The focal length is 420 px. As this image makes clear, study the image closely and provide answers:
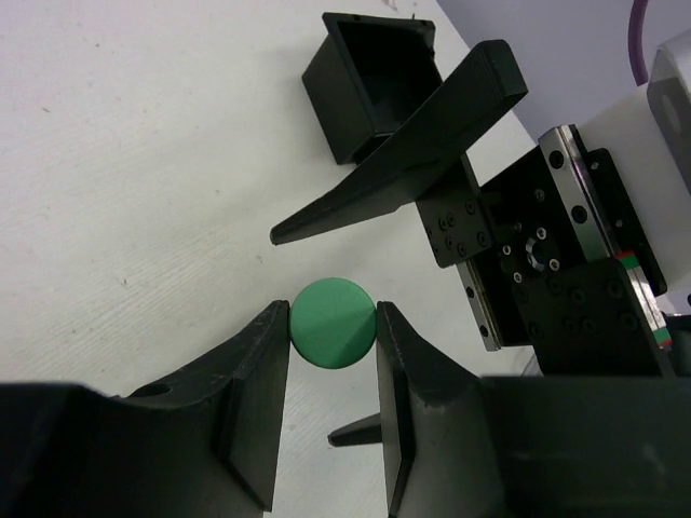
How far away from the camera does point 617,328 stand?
143 millimetres

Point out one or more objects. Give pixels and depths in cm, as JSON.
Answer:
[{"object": "mint-green cylinder", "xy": [332, 325], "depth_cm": 14.0}]

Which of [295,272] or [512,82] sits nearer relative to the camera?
[512,82]

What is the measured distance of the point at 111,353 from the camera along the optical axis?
0.28m

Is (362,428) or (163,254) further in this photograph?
(163,254)

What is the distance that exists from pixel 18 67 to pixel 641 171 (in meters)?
0.39

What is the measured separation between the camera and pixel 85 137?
0.31m

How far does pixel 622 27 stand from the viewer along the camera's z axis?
0.51m

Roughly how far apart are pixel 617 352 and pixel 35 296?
31.8cm

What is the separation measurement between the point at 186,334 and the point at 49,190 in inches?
5.35

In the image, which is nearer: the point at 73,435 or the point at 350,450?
the point at 73,435

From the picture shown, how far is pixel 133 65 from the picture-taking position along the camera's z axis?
344 mm

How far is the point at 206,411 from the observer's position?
6.5 cm

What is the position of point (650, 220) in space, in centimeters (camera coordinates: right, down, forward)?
(9.9, -1.4, 13.9)

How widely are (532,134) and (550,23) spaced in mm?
149

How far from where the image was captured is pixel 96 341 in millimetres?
274

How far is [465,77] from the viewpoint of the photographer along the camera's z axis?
0.15m

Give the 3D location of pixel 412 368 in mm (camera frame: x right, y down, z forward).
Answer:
(12, 22, 86)
